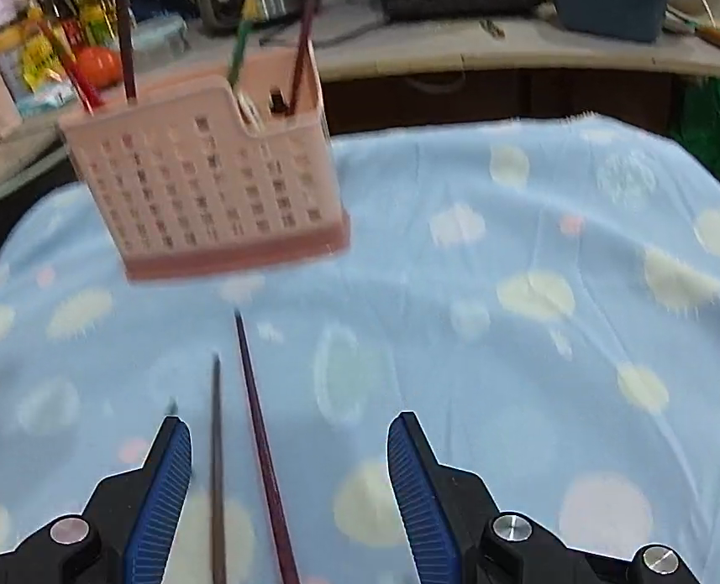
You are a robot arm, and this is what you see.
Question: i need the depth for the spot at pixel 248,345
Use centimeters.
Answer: 32.4 centimeters from the camera.

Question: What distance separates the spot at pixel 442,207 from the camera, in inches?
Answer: The spot at pixel 442,207 sits about 15.9 inches away.

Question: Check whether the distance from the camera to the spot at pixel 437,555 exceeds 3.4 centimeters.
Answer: Yes

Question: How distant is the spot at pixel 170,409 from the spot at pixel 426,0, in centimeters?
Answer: It comes to 76.1 centimeters.

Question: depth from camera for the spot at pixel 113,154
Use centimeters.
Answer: 32.7 centimeters or so.

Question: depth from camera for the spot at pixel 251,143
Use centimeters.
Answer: Around 32.6 centimeters.

